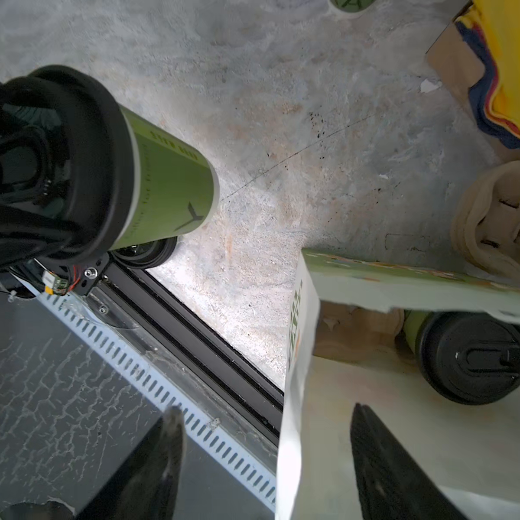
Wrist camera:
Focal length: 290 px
Operator: The olive-green cup near (163, 180) never gets reached by a sideways scan starting at the image centre if the scan goes which way, right or left?
Robot: right
Operator: If a depth image from this camera shows near things brighter, would the black rail near (199, 333) appear darker than the olive-green cup near (163, 180)?
Robot: yes
Operator: Moving straight at a fixed speed, which of the black rail near (199, 333) or the olive-green cup near (163, 180) would take the camera more seconds to touch?
Robot: the black rail
Operator: Suppose someone pokes the olive-green cup near (163, 180) so it slides right in the picture; does it go away from the centre or toward the centre of the frame?
Robot: toward the centre
Operator: If the photo were read like a map with north at the top, which of the olive-green cup near (163, 180) or the black rail near (199, 333) would be further south?
Robot: the black rail
